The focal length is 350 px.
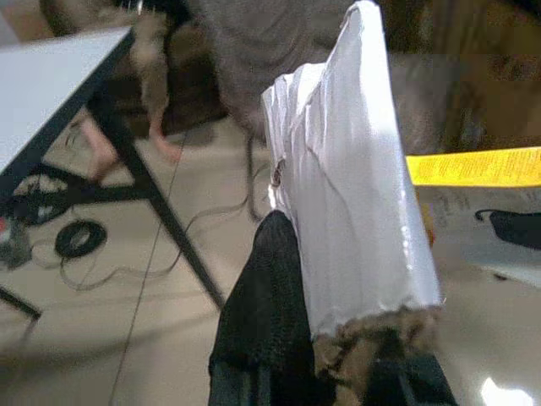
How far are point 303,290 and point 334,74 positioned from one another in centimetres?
4.2

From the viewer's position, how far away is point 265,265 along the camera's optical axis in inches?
2.67

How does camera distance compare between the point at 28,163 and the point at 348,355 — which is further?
the point at 28,163

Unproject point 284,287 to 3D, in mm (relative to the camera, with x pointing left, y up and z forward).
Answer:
(-2, -16, 64)

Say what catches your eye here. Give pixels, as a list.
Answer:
- white wrapper [352,185]

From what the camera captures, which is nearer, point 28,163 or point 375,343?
point 375,343

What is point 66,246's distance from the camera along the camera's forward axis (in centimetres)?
110.9

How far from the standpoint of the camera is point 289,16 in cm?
82.3

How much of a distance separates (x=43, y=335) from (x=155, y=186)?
693mm

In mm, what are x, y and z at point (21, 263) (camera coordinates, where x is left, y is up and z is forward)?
(823, -196, 1107)

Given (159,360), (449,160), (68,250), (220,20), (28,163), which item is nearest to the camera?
(449,160)

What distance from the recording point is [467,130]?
925 millimetres

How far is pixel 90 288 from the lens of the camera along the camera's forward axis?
3.278ft

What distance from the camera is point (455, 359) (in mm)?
749

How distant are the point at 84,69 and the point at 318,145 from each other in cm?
37.1

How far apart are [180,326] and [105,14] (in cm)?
115.7

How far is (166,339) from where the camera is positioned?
0.87 m

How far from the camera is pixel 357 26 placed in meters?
0.06
